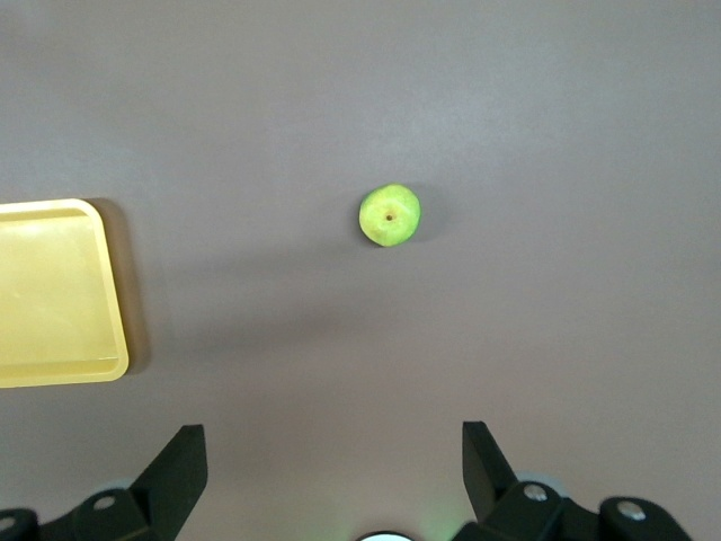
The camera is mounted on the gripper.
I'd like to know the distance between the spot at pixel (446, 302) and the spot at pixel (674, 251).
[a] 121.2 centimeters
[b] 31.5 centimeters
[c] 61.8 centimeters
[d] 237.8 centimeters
b
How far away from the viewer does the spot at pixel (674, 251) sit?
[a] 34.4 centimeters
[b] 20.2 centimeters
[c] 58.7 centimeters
c
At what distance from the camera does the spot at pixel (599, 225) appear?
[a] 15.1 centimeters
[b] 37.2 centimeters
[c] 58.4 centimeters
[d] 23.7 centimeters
c
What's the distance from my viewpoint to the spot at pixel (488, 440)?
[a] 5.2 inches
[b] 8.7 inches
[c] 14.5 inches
a
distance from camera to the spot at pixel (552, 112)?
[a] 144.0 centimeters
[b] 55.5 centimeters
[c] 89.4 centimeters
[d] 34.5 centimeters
b
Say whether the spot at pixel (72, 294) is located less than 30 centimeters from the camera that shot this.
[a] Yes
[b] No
b
